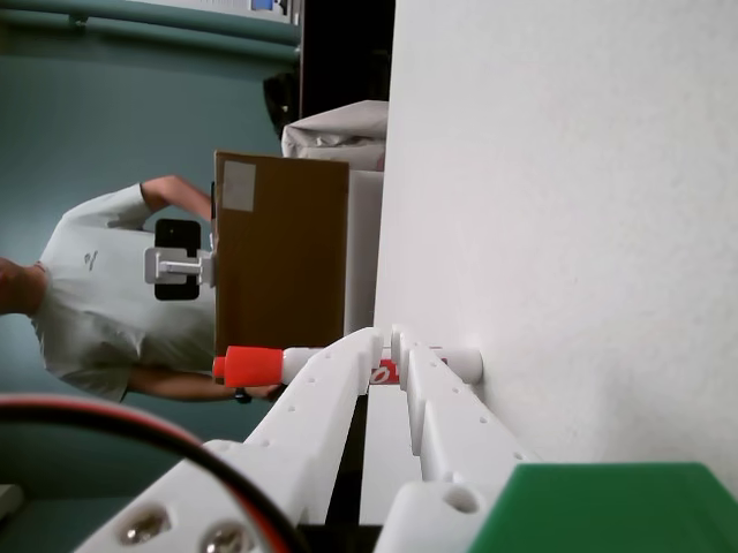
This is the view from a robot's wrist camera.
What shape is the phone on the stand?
Rectangular with rounded corners
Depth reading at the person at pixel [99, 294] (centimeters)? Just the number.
101.6
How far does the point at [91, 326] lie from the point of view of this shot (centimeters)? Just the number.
100.4
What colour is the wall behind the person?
Teal
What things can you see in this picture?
Gripper, marker, boxes, phone on a stand, person, green object
